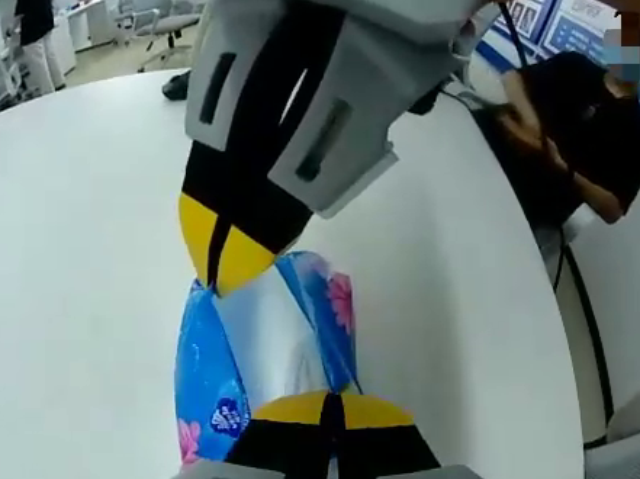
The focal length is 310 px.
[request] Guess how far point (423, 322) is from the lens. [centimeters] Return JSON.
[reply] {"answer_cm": 20.5}
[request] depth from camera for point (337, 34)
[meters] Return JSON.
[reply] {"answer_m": 0.073}
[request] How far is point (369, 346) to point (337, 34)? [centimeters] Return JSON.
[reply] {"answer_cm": 17.8}
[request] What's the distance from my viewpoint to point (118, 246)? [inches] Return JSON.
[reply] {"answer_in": 8.5}
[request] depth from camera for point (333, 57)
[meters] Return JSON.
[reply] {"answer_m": 0.071}
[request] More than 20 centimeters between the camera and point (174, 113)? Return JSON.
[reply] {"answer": true}
